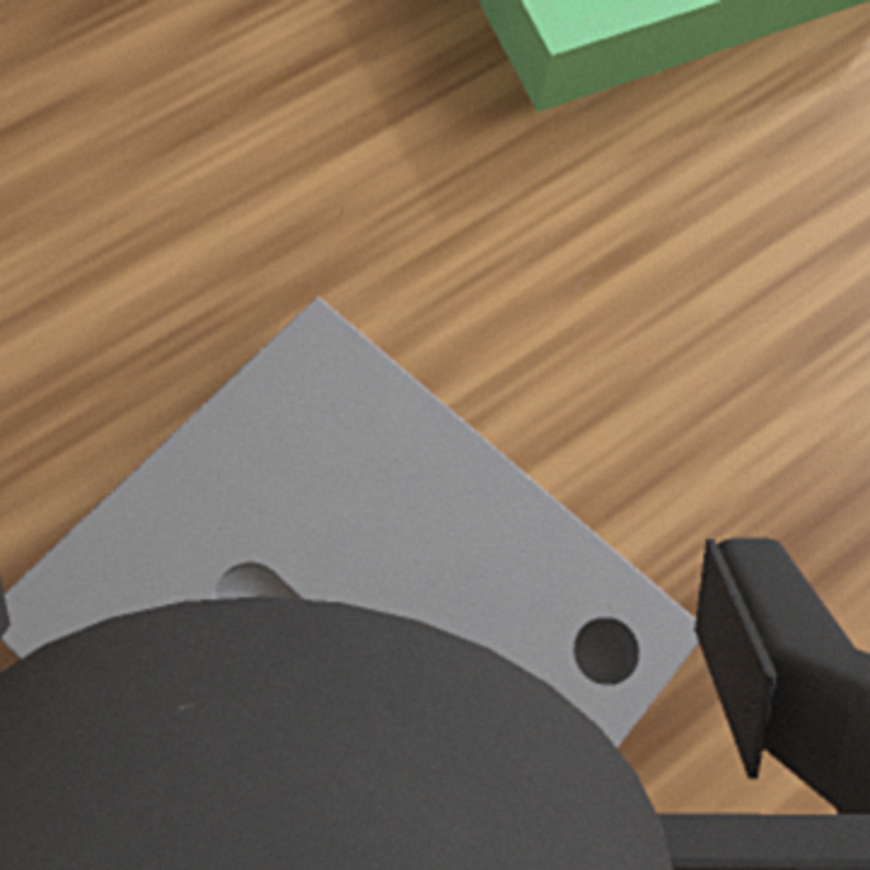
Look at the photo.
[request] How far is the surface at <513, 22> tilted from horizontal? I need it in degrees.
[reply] 90
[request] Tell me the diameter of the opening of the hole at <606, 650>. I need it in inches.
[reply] 0.5
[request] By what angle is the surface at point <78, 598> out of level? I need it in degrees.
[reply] 0
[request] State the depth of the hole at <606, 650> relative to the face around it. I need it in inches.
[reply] 0.4
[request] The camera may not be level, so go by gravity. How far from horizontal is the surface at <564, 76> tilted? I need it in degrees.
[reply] 90
